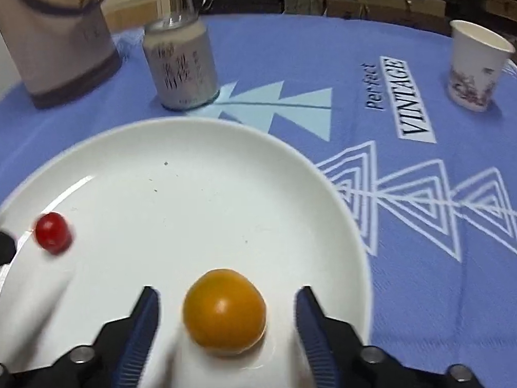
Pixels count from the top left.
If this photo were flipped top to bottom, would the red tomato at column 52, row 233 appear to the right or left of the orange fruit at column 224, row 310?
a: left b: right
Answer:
a: left
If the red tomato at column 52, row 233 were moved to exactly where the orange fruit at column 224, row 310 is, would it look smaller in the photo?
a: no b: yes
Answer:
a: no
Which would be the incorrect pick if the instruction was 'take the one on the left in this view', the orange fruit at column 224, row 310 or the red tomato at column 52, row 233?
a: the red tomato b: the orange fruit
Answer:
b: the orange fruit
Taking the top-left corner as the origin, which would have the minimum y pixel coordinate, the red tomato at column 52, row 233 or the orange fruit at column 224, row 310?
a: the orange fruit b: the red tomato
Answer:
b: the red tomato
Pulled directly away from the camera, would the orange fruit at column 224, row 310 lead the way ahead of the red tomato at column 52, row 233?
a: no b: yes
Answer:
a: no
